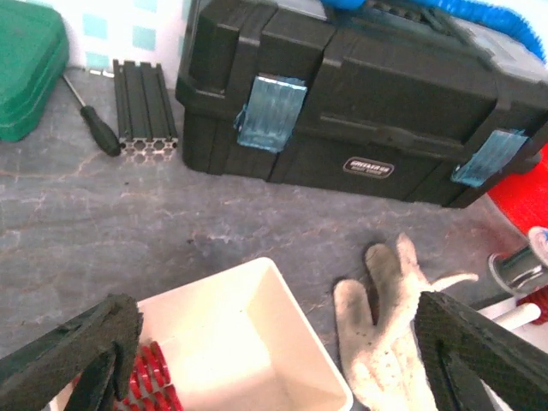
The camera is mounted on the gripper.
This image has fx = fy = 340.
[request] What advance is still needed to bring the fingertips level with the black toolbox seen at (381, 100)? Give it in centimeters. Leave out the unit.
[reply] 25
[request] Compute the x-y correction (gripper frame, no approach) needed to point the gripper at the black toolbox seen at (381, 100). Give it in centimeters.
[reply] 9 to the right, then 3 up
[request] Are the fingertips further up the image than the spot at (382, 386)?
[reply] yes
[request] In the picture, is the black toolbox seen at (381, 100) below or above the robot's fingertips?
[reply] above
